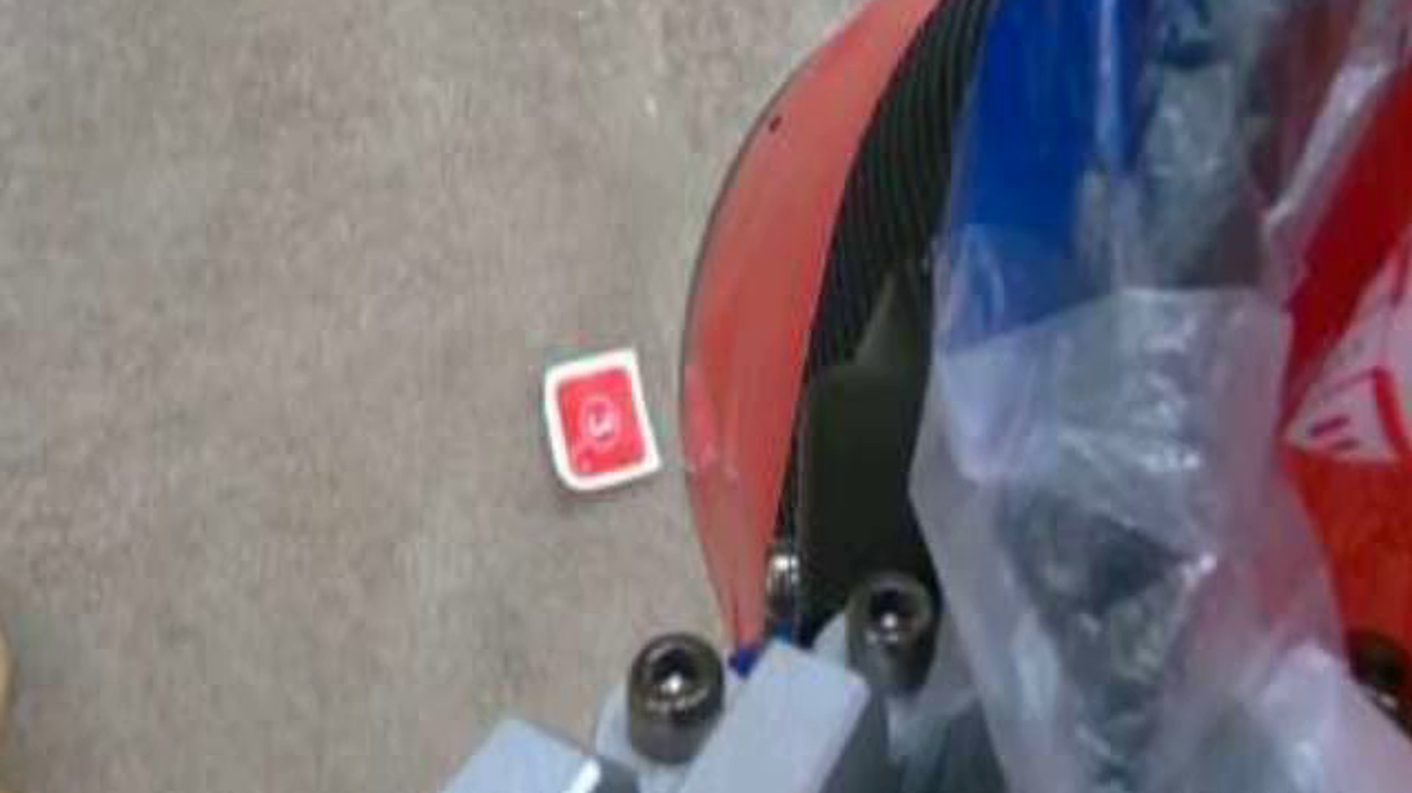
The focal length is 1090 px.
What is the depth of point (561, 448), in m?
0.513
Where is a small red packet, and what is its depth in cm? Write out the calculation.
Position in the image: (601, 419)
Edge pixels: (546, 433), (648, 411)
Size in the image = √((648 − 546)² + (433 − 411)²) = 104 px
True size ≈ 4.9 cm
Distance = focal length × true size ÷ size in the image = 1090 × 4.9 ÷ 104 = 51.4 cm
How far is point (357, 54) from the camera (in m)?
0.525
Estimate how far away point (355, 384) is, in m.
0.485
